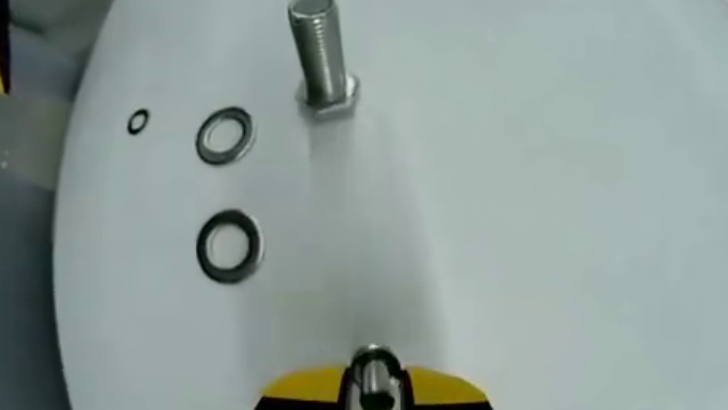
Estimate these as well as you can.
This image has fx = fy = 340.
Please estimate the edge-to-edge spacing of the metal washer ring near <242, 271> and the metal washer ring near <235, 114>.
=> about 1.0 inches
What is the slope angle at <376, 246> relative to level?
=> about 0°
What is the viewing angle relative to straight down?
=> about 17°
